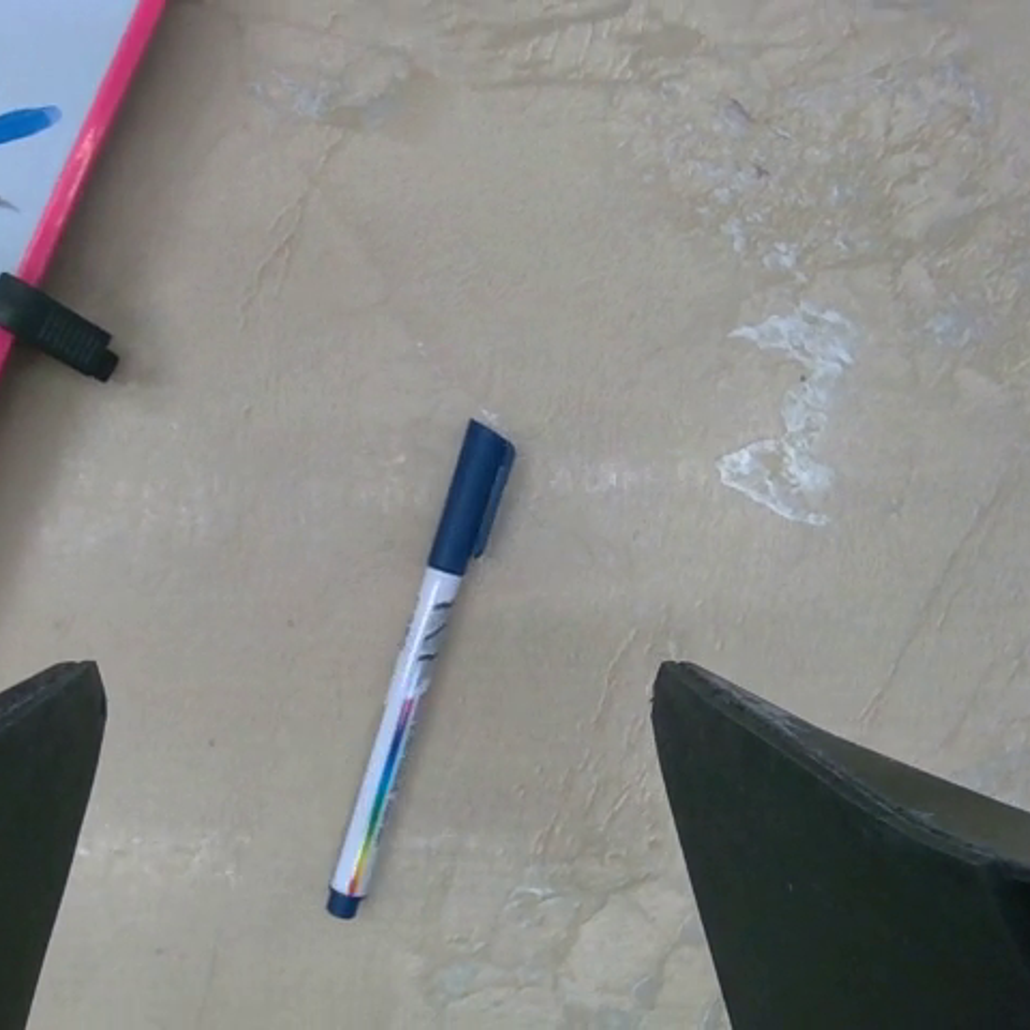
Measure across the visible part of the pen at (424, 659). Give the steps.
True size ≈ 14.4 cm
Endpoints: (346, 918), (495, 427)
Size in pixels = √((495 - 346)² + (918 - 427)²) = 513 px
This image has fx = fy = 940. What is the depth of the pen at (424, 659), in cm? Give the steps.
Distance from the camera = focal length · true size / size in pixels = 940 · 14.4 / 513 = 26.4 cm
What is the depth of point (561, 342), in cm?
25.9
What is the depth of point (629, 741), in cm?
25.8
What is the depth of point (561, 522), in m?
0.26
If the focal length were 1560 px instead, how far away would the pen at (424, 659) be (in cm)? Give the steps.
Distance from the camera = focal length · true size / size in pixels = 1560 · 14.4 / 513 = 43.8 cm
